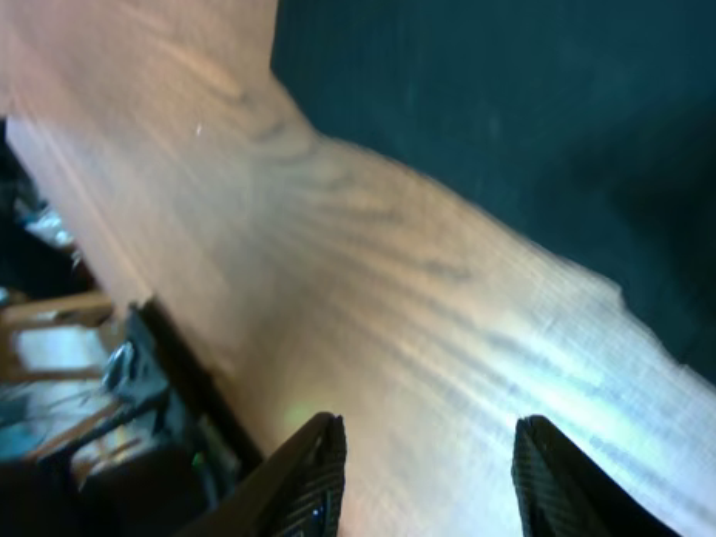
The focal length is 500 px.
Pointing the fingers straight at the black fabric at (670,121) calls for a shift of 0.08 m to the right and 0.04 m up.
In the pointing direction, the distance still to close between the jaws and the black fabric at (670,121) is 0.09 m.
